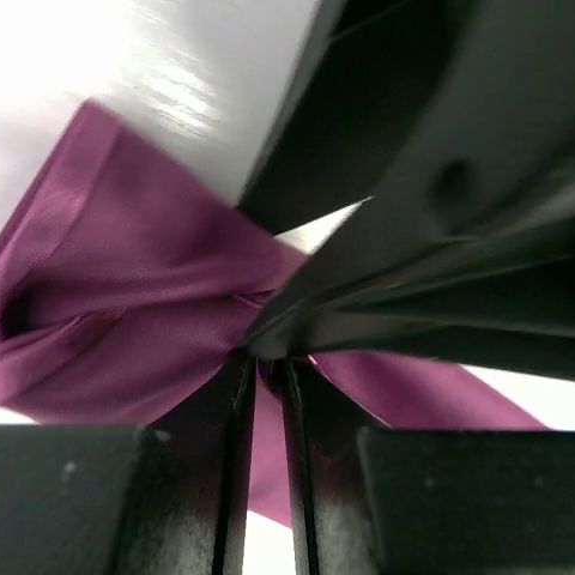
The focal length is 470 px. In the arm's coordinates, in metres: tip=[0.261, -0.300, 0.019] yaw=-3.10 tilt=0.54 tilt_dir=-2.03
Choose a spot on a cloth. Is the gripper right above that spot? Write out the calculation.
Cloth: at (106, 304)
Spot straight below the gripper: (261, 338)
Gap right in the image ≈ -0.044 m
Gap up in the image ≈ 0.024 m
Image right, in the arm's axes = (cos(yaw), sin(yaw)) = (cos(-3.10), sin(-3.10)) = (-0.999, -0.042)
Image up, in the arm's axes = (-sin(yaw), cos(yaw)) = (0.042, -0.999)
Move = gap right * image right + gap up * image up = -0.044 * (-0.999, -0.042) + 0.024 * (0.042, -0.999) = (0.045, -0.022) m
Goal = tip + move = (0.261, -0.300) + (0.045, -0.022) = (0.306, -0.322) m
Distance to move = sqrt(0.045^2 + (-0.022)^2) = 0.050 m
Lined up (within 0.02 m)? 0.050 >= 0.02, so no
